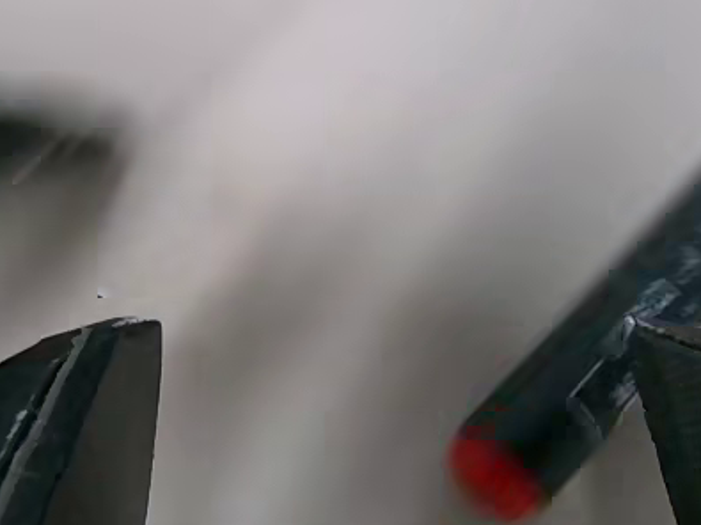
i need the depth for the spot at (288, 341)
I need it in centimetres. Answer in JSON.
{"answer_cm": 13.6}
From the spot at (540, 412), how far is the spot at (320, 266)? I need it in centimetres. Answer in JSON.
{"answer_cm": 5.2}
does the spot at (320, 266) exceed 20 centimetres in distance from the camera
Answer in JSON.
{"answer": false}
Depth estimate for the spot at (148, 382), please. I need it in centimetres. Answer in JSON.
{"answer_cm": 9.1}
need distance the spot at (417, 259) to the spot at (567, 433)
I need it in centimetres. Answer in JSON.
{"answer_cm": 4.7}
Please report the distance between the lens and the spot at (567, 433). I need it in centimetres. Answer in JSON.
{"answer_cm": 11.3}
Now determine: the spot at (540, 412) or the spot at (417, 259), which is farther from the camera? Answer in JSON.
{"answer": "spot at (417, 259)"}
